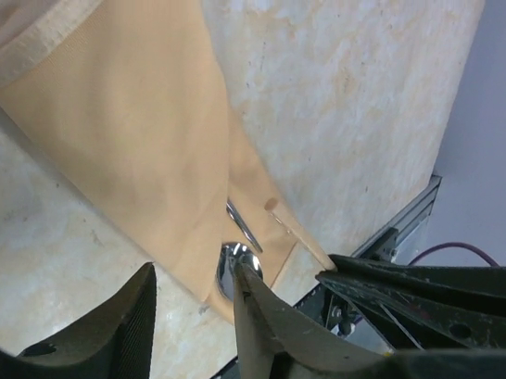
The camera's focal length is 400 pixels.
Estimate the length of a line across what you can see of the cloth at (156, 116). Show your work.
Real size: about 7.6 cm
Edge pixels: (79, 189), (216, 62)
Size in the image = sqrt((216 - 79)^2 + (189 - 62)^2) = 187 px
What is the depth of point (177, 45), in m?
0.143
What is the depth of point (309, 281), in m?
0.406
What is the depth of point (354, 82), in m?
0.324
